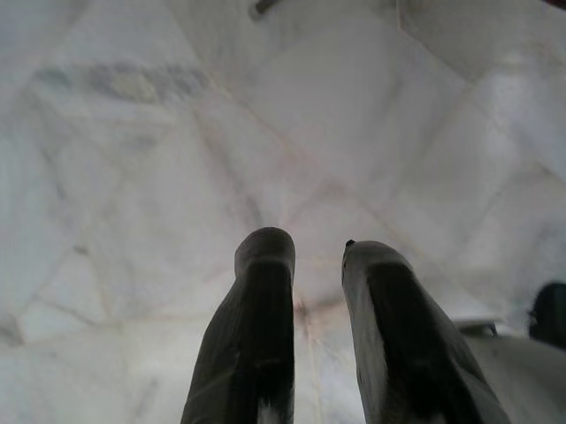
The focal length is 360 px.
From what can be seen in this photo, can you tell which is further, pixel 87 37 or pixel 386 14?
pixel 87 37

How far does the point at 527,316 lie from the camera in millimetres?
586

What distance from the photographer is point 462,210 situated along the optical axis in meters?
0.605

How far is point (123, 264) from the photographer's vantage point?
2.240ft

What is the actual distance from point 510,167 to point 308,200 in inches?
13.58

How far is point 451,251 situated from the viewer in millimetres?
605

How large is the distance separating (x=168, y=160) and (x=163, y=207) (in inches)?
3.52

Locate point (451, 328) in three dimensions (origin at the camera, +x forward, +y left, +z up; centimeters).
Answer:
(7.9, -3.6, -2.5)

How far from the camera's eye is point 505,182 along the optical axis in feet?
1.966

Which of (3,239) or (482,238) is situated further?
(3,239)

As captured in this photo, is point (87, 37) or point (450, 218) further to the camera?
point (87, 37)

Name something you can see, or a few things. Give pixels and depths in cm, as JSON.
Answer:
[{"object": "marble floor", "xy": [133, 160], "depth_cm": 69.0}]

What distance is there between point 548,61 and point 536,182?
0.677 feet

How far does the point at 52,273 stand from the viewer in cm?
70.4

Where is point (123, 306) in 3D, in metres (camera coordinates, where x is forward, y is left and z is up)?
(0.679, 0.311, -0.179)

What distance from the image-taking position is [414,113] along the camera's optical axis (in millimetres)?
624

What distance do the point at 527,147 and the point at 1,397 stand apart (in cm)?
108.0

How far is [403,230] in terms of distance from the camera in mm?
616
